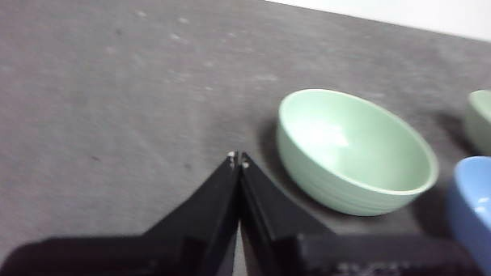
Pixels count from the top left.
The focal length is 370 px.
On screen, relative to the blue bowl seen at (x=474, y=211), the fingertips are higher.
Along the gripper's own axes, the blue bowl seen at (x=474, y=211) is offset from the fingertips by 177 mm to the right, 110 mm down and 113 mm forward.
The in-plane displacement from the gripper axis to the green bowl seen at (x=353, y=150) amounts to 117 mm to the right and 115 mm down.
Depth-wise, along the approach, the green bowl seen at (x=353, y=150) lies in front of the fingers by 213 mm.
